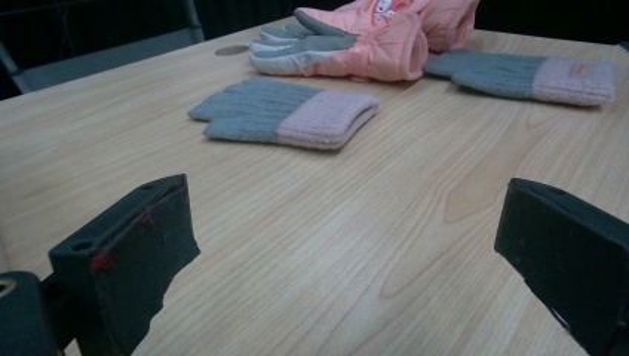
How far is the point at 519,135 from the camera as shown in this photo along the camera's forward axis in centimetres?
23.5

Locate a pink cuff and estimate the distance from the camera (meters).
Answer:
(330, 117), 0.242 meters

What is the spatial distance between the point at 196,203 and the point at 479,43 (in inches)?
15.66

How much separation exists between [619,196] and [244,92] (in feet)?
0.931

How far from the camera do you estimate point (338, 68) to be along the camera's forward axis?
0.329 meters

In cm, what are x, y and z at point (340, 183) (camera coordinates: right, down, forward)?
(1.6, 0.3, 20.6)

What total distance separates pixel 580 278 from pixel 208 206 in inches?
6.99

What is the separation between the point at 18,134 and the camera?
0.985ft

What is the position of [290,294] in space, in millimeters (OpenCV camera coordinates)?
(-11, 52, 145)

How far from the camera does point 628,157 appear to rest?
205mm

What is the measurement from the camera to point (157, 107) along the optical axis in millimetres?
325

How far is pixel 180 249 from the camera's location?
0.287 feet

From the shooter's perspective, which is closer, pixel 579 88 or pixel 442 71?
pixel 579 88

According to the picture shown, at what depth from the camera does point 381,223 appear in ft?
0.577

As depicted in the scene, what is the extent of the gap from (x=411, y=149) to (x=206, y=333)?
0.172m

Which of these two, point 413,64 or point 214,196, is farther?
point 413,64

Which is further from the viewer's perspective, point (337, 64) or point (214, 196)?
point (337, 64)

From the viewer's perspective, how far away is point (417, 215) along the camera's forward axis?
0.178m
